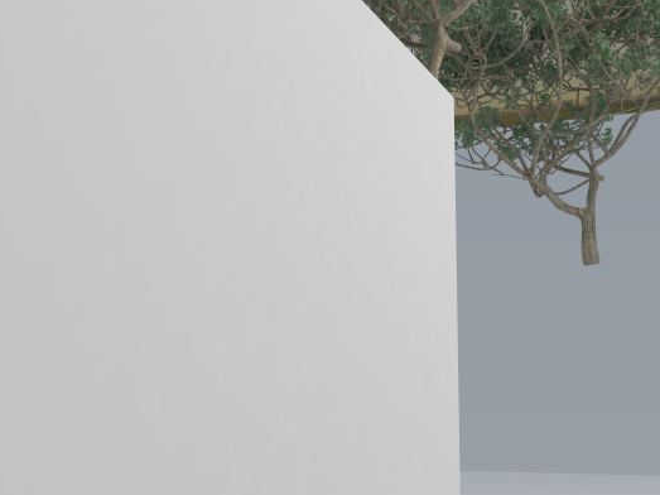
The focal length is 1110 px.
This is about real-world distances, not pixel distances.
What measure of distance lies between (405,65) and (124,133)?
2660 mm

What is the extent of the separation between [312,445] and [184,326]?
3.28 ft

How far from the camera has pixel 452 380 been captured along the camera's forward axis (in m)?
5.59

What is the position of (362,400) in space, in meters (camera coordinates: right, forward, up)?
(0.12, 4.00, -0.55)

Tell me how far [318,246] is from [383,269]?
0.81m

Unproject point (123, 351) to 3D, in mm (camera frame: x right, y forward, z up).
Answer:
(-425, 2289, -214)

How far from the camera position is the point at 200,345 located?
266 centimetres

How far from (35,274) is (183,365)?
64cm

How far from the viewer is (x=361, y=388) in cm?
399

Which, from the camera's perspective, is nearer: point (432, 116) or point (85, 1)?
point (85, 1)

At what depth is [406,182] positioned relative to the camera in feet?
15.7

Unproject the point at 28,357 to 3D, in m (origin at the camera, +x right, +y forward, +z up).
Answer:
(-0.53, 1.96, -0.19)

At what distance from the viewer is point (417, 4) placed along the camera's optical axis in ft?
28.0

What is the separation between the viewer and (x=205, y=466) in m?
2.66

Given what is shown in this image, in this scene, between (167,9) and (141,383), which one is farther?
(167,9)

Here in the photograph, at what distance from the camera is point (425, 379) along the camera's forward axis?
16.4ft

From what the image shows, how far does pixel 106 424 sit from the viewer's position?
221 centimetres

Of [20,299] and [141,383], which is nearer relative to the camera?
[20,299]

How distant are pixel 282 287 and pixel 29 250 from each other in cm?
131

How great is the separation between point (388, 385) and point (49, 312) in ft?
8.11

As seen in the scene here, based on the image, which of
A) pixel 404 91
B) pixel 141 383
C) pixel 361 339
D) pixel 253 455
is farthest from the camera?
pixel 404 91

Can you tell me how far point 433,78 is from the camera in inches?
212

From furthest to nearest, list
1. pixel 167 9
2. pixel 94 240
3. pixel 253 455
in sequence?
pixel 253 455, pixel 167 9, pixel 94 240
